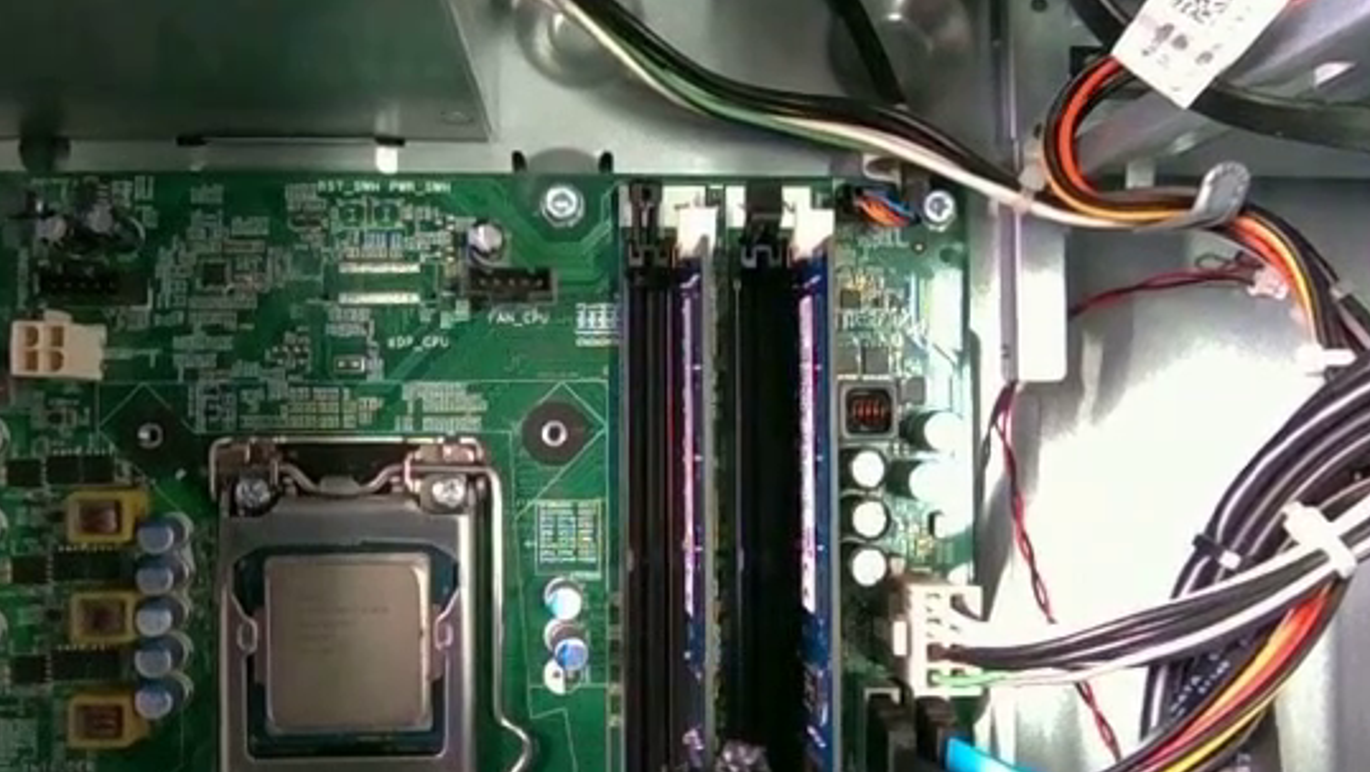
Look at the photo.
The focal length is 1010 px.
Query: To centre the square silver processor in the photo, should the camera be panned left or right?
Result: Left
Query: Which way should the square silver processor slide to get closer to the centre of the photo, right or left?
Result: Right
